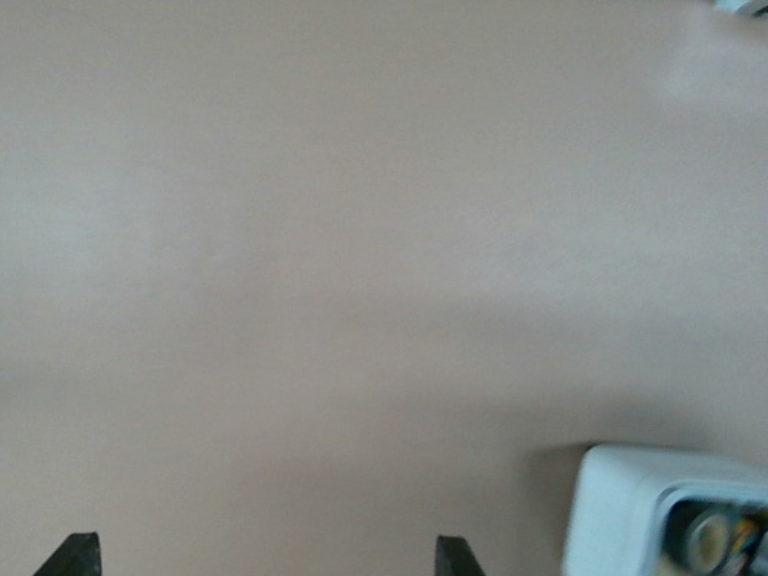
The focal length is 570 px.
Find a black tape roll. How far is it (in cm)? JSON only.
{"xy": [701, 528], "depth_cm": 43.3}
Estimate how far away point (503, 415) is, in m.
0.527
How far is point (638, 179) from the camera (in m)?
0.497
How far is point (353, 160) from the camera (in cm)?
48.6
